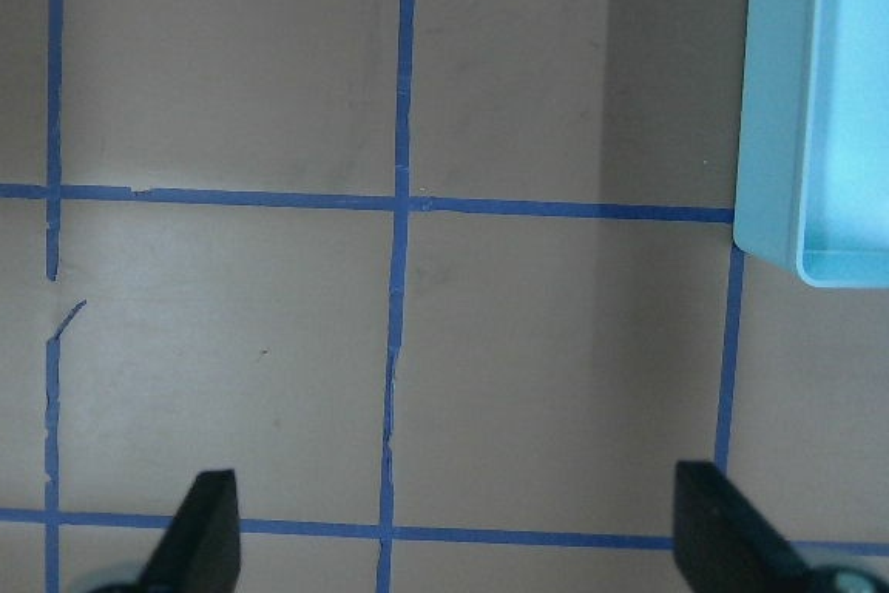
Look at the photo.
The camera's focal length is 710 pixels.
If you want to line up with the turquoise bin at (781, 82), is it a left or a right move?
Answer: Going by the photo, right.
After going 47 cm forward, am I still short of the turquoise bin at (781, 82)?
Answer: no
